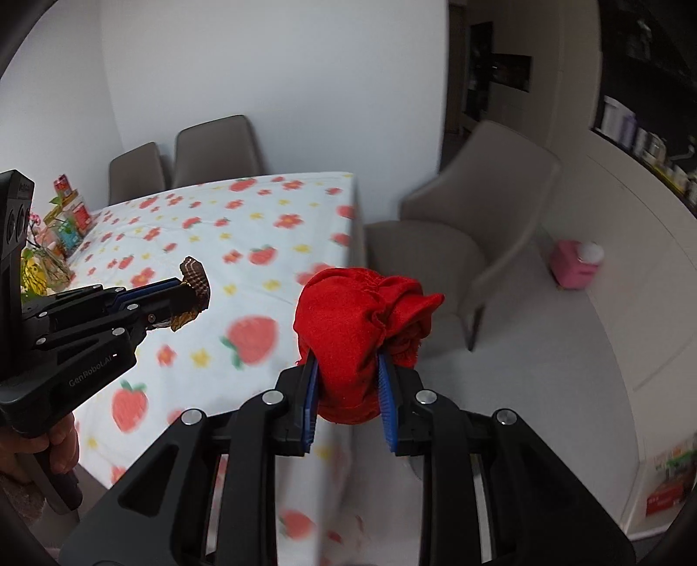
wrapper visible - Yes.
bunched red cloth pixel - (349, 318)
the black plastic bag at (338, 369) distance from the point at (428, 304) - Not visible.
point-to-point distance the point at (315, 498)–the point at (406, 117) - 1263 mm.
